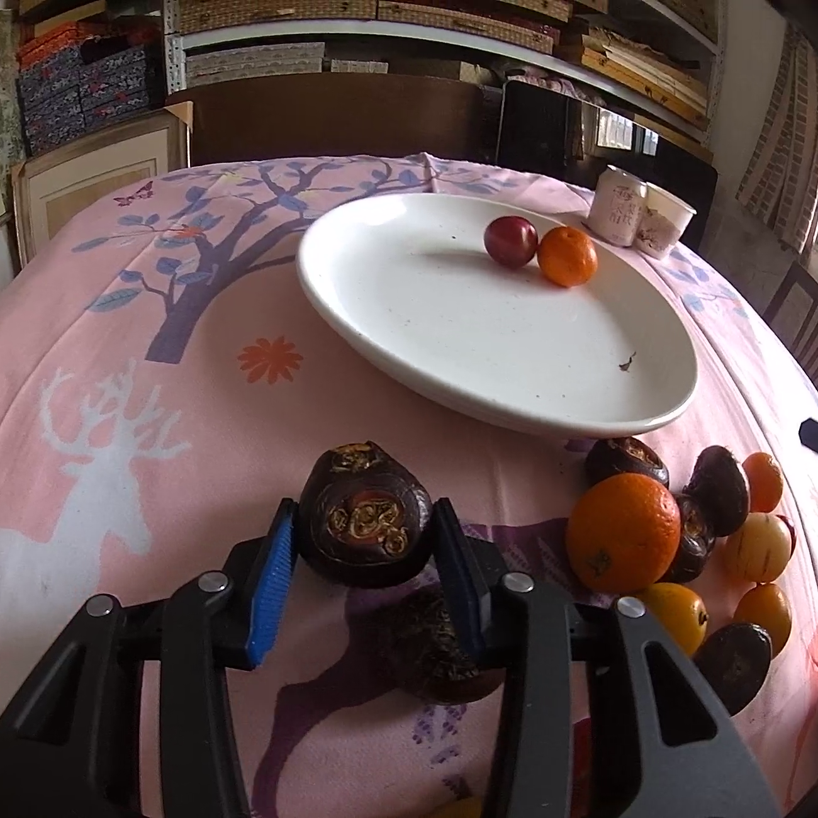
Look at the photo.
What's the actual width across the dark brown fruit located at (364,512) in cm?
3.8
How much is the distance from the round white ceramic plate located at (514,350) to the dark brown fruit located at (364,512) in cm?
13.5
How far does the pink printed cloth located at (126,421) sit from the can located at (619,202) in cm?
49.2
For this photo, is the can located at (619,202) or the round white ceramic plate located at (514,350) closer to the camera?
round white ceramic plate
